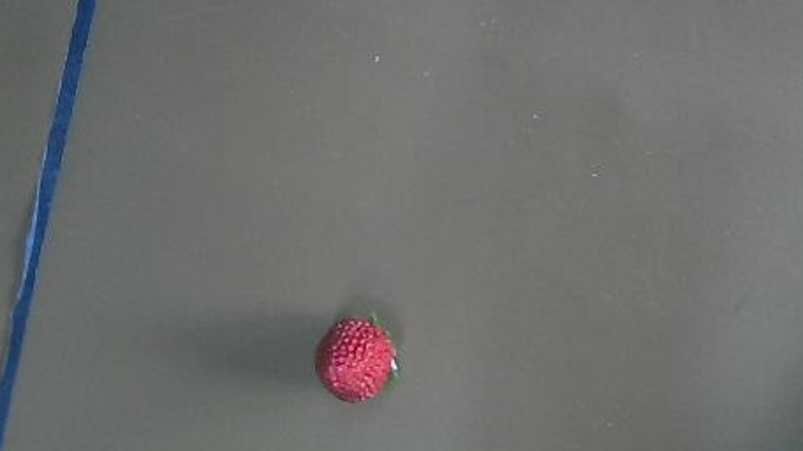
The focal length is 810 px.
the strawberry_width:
3.1 centimeters
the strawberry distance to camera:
31.5 centimeters
